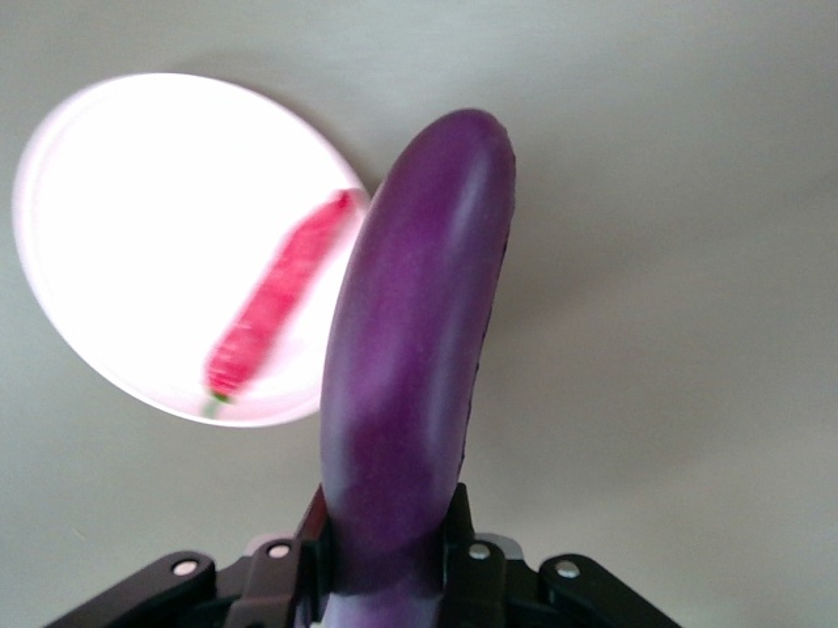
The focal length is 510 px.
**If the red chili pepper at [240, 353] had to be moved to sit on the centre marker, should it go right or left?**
right

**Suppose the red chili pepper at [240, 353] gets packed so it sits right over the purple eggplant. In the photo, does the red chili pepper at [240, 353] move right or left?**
right

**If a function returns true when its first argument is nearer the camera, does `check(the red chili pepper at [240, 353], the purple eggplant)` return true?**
no

